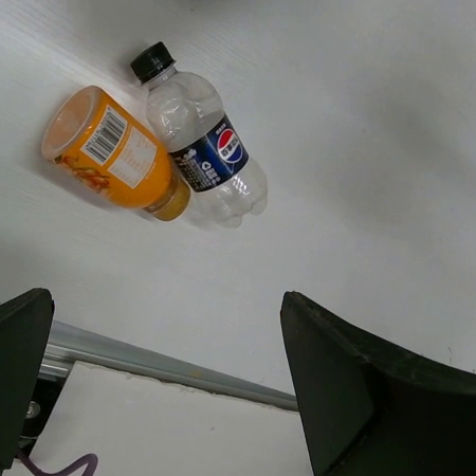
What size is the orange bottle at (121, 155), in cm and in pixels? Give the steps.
True size: about 12.3 cm
Opposite edges: (56, 112), (188, 200)
Size in pixels = sqrt((188 - 56)^2 + (200 - 112)^2) = 159 px
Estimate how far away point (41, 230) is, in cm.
35.3
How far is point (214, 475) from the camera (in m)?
0.526
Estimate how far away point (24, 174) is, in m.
0.333
